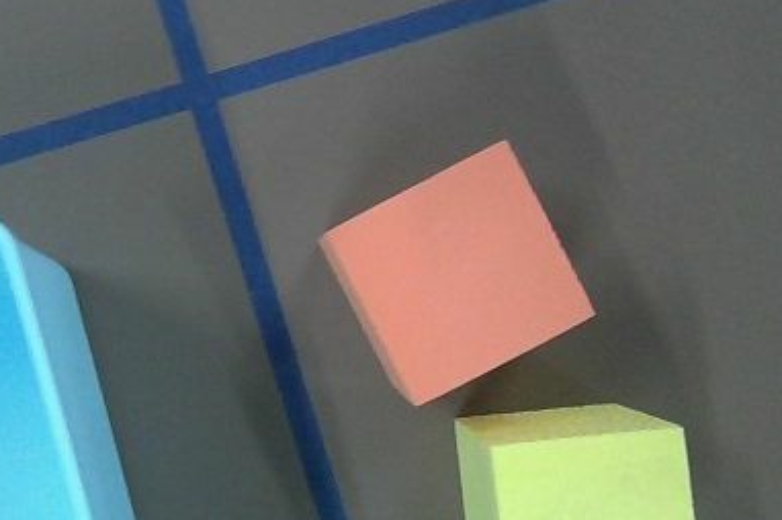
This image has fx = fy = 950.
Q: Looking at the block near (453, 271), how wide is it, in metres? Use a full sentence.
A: To fit around the block near (453, 271), the fingers should spread 0.06 metres.
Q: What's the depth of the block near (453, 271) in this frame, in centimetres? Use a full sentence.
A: The z-distance from the camera to the block near (453, 271) is 29 centimetres.
